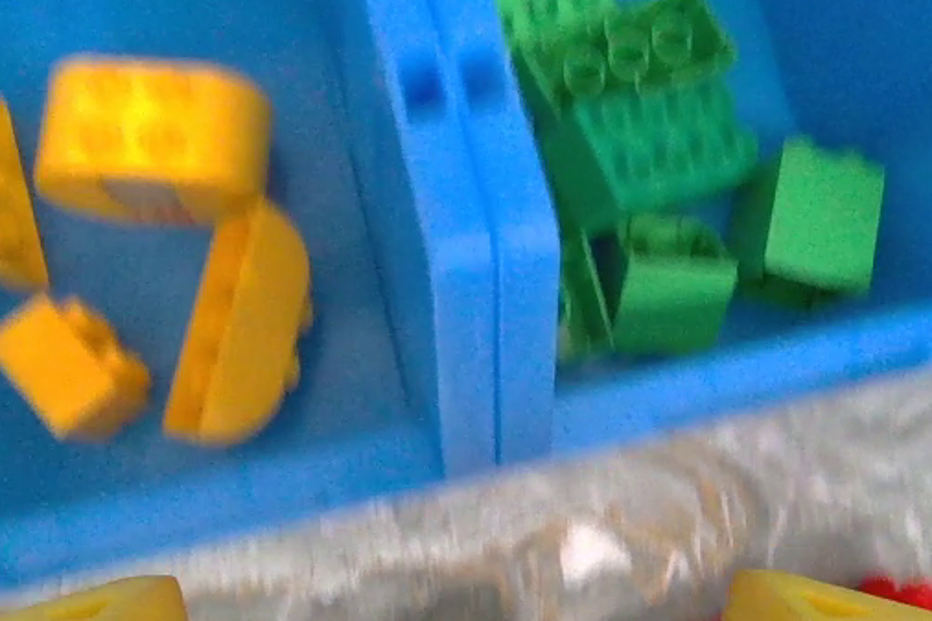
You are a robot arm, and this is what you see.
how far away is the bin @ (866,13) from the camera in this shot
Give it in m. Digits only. 0.207
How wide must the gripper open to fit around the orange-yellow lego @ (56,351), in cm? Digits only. 2.8
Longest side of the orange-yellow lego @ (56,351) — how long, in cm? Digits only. 4.2
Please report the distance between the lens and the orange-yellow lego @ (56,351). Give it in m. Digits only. 0.185
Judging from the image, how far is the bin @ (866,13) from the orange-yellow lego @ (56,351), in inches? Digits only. 9.6
